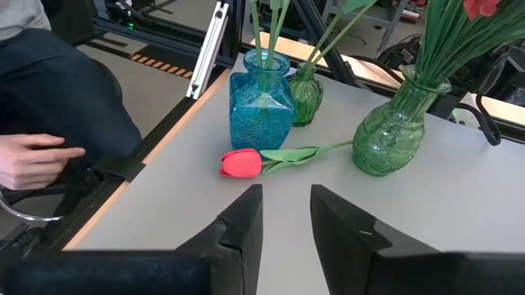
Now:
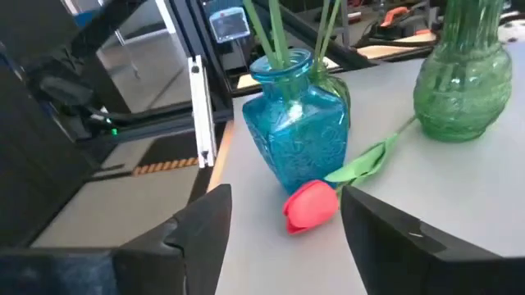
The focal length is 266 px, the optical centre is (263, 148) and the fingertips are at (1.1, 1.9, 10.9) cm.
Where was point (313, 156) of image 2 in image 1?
[258, 133]
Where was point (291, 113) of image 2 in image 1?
[258, 99]
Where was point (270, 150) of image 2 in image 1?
[230, 116]
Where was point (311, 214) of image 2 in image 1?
[239, 168]
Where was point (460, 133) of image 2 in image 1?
[370, 168]
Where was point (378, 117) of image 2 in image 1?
[332, 127]
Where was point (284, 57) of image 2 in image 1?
[268, 58]
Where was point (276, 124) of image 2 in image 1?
[242, 101]
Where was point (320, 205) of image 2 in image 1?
[248, 166]
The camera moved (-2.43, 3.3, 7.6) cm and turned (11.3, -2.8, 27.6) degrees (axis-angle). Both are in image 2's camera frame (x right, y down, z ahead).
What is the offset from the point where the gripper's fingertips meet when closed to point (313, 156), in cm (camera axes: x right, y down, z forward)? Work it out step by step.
Same point in image 1: (258, 133)
Lens distortion: small
Corrected for the turn = (258, 133) rotated by (-11.3, 2.8, -27.6) degrees = (277, 185)
Parallax in x = 277 - 313 = -36 px
Pixels from centre = 277 - 263 = 14 px
Depth = (focal length × move right - pixels from centre × move ahead) / parallax = (266 × (-2.43) - 14 × 7.6) / (-36) = (-646.38 - 106.4) / (-36) = -752.78 / (-36) = 20.9 cm
Right of the camera = (x - centre x) × depth / focal length = (313 - 263) × 20.9 / 266 = 3.9 cm
Down from the camera = (y - centre y) × depth / focal length = (156 - 148) × 20.9 / 266 = 0.6 cm
From the fingertips = (right, down, depth) - fingertips = (3.9, 0.6, 20.9) - (1.1, 1.9, 10.9) = (2.8, -1.3, 10.0) cm
Is that point where the fingertips would close? no
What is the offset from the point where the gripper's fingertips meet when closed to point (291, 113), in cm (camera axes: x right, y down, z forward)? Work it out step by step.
Same point in image 1: (258, 99)
Lens distortion: small
Corrected for the turn = (258, 99) rotated by (-11.3, 2.8, -27.6) degrees = (261, 155)
Parallax in y = 155 - 113 = 42 px
Pixels from centre = 155 - 148 = 7 px
Depth = (focal length × move down - pixels from centre × move ahead) / parallax = (266 × 3.3 - 7 × 7.6) / 42 = (877.8 - 53.2) / 42 = 824.6 / 42 = 19.6 cm
Right of the camera = (x - centre x) × depth / focal length = (291 - 263) × 19.6 / 266 = 2.1 cm
Down from the camera = (y - centre y) × depth / focal length = (113 - 148) × 19.6 / 266 = -2.6 cm
From the fingertips = (right, down, depth) - fingertips = (2.1, -2.6, 19.6) - (1.1, 1.9, 10.9) = (1.0, -4.5, 8.7) cm
Is that point where the fingertips would close? no
